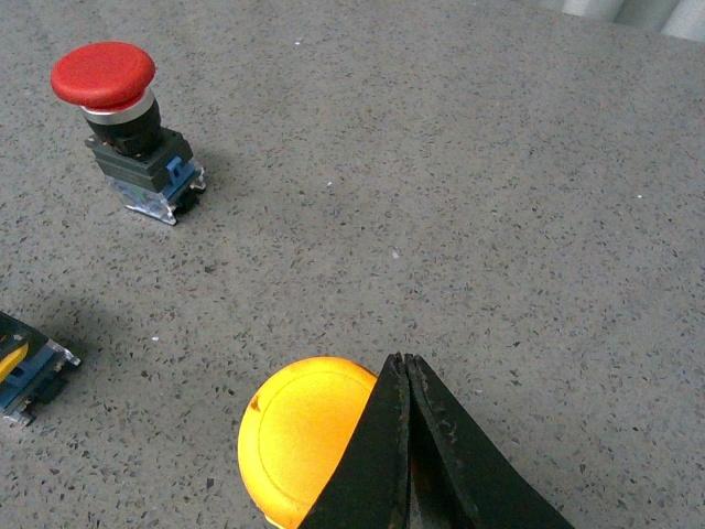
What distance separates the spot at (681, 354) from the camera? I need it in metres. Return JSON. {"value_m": 0.194}
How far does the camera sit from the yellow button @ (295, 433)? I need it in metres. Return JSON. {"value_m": 0.098}
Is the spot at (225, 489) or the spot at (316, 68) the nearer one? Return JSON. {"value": "spot at (225, 489)"}
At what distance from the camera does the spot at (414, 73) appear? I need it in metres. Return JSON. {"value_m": 0.309}
